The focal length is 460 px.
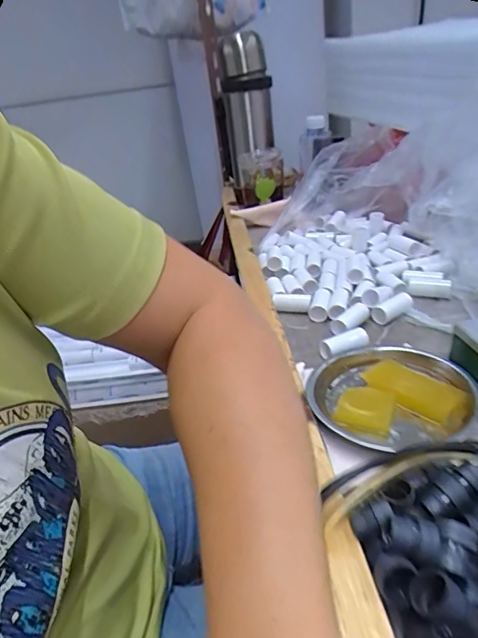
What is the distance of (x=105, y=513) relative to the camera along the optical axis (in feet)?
1.078

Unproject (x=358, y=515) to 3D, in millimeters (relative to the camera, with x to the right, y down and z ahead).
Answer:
(67, 111, 257)

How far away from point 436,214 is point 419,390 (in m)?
0.288

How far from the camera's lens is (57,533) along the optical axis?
0.248 meters

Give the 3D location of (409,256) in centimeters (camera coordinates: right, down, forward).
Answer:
(22.0, -8.1, 58.8)

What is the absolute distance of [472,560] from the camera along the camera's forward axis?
0.236 metres

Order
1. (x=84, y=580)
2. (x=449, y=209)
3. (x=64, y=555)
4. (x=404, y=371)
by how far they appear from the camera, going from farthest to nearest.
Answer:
(x=449, y=209)
(x=404, y=371)
(x=84, y=580)
(x=64, y=555)

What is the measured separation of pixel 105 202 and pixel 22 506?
6.40 inches

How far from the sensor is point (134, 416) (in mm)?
736

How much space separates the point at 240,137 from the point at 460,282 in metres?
0.597

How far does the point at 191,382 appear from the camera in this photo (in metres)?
0.247

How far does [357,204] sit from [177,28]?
0.576 metres

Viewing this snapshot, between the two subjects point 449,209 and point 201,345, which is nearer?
point 201,345

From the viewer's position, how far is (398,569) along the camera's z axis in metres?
0.226

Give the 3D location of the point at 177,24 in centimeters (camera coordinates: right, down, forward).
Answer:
(-13.0, -62.0, 95.9)

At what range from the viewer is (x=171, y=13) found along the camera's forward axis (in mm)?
943

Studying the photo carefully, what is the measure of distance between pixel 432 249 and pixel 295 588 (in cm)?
52.8

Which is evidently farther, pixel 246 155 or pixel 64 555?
pixel 246 155

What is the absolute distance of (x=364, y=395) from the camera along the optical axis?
37.1 cm

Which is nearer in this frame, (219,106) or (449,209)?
(449,209)

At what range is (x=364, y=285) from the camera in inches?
21.33

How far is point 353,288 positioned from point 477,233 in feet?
0.582

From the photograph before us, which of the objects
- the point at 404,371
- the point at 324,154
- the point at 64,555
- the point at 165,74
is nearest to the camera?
the point at 64,555
